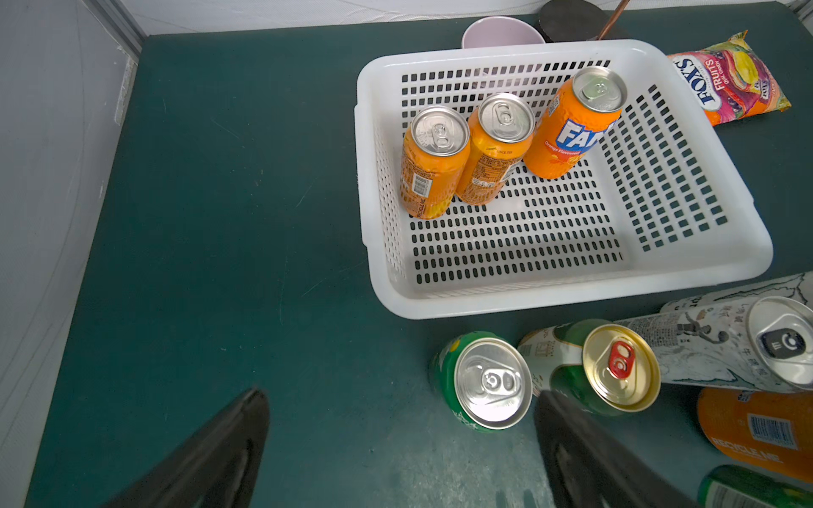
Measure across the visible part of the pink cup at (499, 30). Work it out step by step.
Real span ≈ 10.1 cm
Edge pixels: (463, 33), (535, 28)
Span in pixels = √((535 − 463)² + (33 − 28)²) = 72 px
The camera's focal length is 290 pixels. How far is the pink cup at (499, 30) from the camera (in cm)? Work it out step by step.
Depth = focal length × real span ÷ span in pixels = 290 × 10.1 ÷ 72 = 40.7 cm
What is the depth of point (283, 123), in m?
0.409
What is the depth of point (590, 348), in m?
0.206
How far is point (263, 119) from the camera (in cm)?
41.1
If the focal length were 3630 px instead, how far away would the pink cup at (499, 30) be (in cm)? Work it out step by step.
Depth = focal length × real span ÷ span in pixels = 3630 × 10.1 ÷ 72 = 509.2 cm
